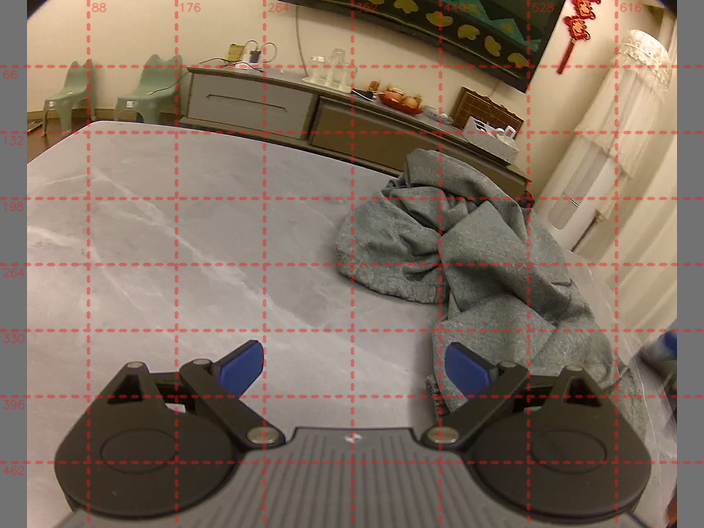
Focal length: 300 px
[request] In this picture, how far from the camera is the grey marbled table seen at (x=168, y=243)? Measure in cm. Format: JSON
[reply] {"answer_cm": 23}
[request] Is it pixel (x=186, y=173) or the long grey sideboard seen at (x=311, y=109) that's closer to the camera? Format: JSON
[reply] {"answer": "pixel (x=186, y=173)"}
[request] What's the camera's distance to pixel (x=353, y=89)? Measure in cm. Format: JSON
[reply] {"answer_cm": 125}
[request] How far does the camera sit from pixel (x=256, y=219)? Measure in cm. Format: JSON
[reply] {"answer_cm": 30}
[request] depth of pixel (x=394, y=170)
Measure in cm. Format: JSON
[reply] {"answer_cm": 134}
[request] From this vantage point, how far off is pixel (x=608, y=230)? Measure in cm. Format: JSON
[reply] {"answer_cm": 124}
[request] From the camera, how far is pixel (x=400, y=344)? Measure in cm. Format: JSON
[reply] {"answer_cm": 24}
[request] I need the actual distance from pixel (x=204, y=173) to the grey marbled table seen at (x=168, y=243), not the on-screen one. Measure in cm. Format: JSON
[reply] {"answer_cm": 15}
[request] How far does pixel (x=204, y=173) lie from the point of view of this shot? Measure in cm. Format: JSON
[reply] {"answer_cm": 34}
